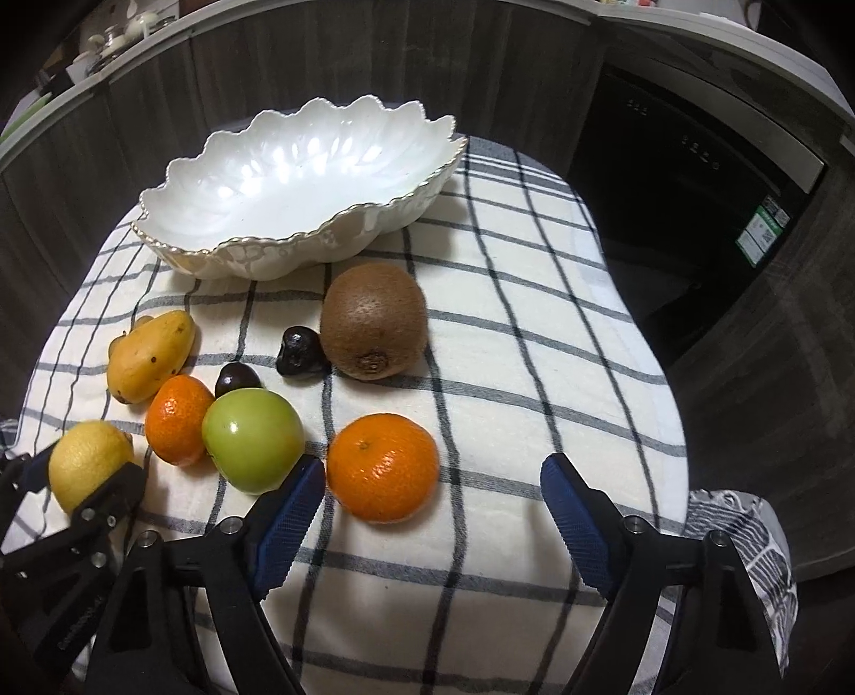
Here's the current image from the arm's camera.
**Question:** Suppose the gripper picks items starting from the bottom of the frame and working up. Which of the mango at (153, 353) or the mandarin at (384, 459) does it pick second?
**Answer:** the mango

**Question:** A point further along the ray from the mango past the kiwi lies on which side of the kiwi, left or right?
**Answer:** right

**Question:** If the arm must approach the mango from the side without crossing over the mandarin at (384, 459) in the image, should it come from the left or right?
**Answer:** left

